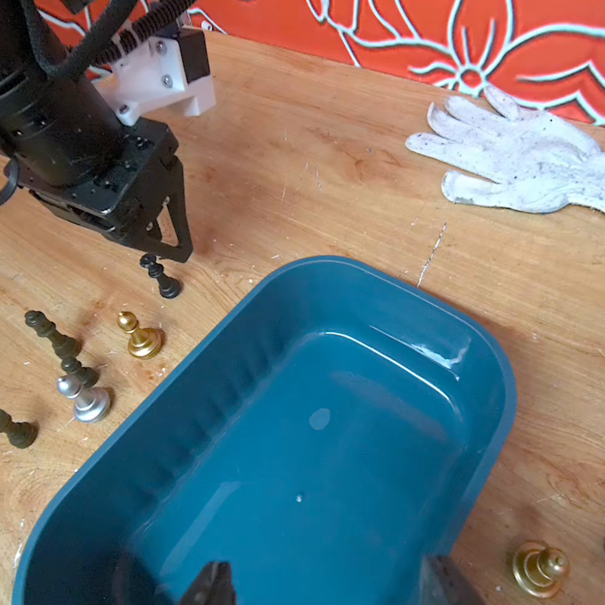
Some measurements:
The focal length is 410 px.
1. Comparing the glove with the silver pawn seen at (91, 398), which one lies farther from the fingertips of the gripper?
the glove
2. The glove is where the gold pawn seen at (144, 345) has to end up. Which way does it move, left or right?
right
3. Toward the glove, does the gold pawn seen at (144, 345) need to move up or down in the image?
up
